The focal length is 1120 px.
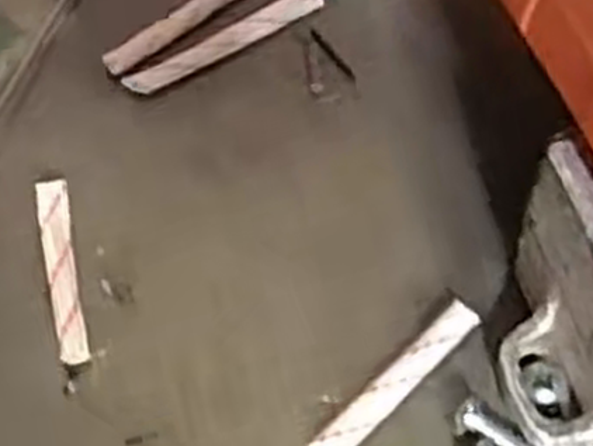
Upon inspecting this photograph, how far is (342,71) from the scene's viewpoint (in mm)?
208

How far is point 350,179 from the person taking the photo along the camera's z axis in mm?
195

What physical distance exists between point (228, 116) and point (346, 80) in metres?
0.023

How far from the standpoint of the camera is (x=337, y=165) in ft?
0.645

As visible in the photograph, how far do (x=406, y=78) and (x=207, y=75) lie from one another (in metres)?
0.037

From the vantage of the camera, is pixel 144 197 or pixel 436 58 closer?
pixel 144 197

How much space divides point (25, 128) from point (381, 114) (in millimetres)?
63

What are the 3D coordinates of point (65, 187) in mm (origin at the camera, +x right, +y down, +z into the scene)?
(-38, -6, 186)

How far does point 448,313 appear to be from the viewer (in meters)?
0.174

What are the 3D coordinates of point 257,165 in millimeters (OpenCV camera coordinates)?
(-7, -10, 196)

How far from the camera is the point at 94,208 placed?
0.187m

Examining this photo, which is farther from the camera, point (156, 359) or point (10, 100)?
point (10, 100)

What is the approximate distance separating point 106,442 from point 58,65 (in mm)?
76

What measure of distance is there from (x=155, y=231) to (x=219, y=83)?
3.5 cm

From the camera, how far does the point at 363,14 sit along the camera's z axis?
0.709 ft

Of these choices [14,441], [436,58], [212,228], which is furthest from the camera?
[436,58]

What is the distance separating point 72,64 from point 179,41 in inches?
0.79

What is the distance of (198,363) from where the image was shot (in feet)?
0.564

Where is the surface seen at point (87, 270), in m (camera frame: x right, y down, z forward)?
(-0.033, 0.008, 0.179)

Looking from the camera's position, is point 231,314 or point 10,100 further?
point 10,100

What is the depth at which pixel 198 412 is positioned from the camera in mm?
167

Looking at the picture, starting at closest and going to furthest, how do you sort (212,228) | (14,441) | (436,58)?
1. (14,441)
2. (212,228)
3. (436,58)

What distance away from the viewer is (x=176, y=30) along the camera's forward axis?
0.690 feet
